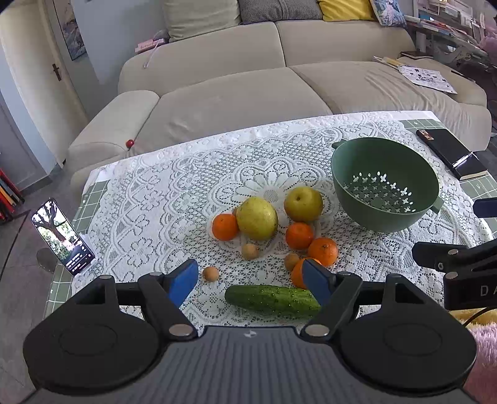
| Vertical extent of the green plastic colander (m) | 0.085 |
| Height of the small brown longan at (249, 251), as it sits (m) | 0.023 |
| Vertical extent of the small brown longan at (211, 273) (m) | 0.019 |
